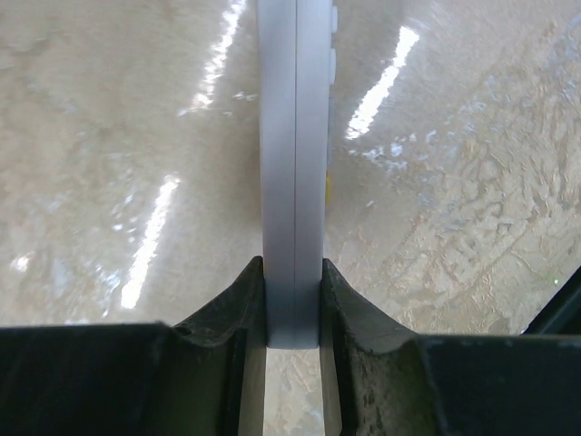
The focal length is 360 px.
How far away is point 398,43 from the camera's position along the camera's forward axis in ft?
0.453

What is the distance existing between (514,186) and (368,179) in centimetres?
6.9

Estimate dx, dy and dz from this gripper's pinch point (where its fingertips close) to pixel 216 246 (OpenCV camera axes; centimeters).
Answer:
(-3.7, -0.7, 2.0)

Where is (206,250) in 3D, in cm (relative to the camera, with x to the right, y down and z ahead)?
(-4.3, 1.3, 17.0)

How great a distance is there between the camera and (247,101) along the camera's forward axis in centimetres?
14.4

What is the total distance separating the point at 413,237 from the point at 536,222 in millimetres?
61

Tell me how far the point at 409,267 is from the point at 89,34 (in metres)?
0.170

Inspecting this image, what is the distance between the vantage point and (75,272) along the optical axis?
172 mm

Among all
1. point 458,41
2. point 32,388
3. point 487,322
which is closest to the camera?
point 32,388

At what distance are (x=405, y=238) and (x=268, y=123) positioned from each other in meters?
0.102

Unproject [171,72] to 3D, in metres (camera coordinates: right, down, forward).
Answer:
(-0.050, -0.059, 0.139)

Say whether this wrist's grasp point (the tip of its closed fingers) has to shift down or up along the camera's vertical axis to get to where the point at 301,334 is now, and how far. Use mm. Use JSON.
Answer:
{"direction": "down", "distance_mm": 20}

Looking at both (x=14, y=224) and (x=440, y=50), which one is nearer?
(x=440, y=50)

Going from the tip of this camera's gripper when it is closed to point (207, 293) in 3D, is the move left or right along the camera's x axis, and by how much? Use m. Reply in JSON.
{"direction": "left", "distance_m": 0.044}

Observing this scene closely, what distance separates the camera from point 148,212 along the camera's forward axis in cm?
16.1

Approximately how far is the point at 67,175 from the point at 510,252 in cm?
21.1

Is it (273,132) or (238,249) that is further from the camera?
(238,249)

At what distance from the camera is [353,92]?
0.145 meters

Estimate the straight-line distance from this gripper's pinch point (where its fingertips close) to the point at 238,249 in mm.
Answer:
35

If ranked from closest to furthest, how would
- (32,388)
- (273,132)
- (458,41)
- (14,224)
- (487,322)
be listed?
(32,388), (273,132), (458,41), (14,224), (487,322)

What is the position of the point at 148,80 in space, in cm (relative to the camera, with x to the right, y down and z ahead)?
(-5.9, -5.6, 13.9)

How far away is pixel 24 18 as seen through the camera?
12.9 cm

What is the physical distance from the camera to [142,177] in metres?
0.155

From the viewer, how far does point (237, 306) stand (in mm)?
94

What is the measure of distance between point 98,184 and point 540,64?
192mm

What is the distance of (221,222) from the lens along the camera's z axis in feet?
0.541
